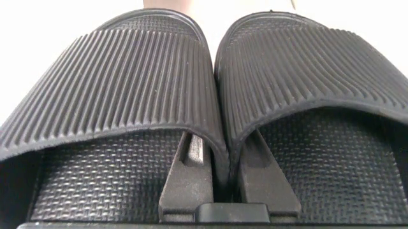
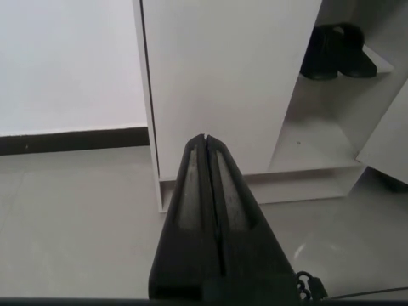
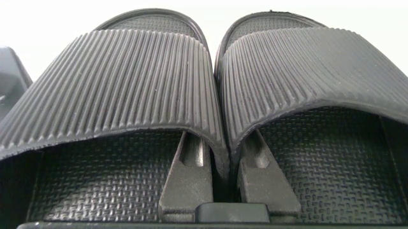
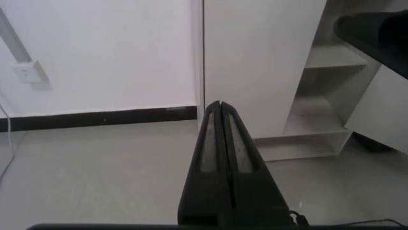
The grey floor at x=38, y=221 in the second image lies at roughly 70.5 cm from the camera.
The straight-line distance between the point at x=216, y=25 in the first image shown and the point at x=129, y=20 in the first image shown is 29.0 cm.
